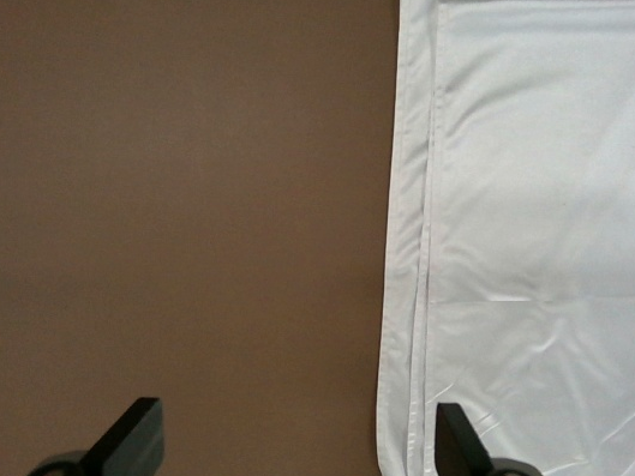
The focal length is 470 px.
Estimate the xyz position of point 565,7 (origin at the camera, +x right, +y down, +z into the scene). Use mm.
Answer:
(280, -260, 518)

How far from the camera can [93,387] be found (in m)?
0.622

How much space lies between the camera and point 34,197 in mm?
583

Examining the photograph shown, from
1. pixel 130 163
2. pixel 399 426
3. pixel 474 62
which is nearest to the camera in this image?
pixel 474 62

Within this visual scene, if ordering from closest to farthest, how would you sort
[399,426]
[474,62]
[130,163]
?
[474,62] < [130,163] < [399,426]

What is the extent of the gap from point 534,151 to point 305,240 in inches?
11.60

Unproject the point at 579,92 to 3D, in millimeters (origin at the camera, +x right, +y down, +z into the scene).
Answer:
(305, -169, 534)

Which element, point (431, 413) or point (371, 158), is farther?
point (431, 413)

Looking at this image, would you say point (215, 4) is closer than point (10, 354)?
Yes

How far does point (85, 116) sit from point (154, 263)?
0.633ft

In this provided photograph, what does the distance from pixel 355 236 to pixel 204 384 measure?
11.03 inches

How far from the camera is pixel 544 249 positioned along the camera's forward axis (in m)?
0.565

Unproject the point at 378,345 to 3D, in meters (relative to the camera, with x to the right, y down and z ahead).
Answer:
(0.079, 0.139, 0.595)

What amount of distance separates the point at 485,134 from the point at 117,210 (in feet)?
1.498

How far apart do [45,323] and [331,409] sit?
15.46 inches

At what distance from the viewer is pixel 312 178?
0.564 metres

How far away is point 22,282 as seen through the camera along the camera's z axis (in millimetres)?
602

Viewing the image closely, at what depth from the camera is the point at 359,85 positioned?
545 mm

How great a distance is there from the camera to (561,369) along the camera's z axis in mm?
589

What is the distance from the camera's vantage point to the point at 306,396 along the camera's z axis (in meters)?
0.611

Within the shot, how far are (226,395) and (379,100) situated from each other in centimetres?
42.4

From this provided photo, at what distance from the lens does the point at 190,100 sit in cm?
55.6

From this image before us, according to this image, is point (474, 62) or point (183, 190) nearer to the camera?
point (474, 62)
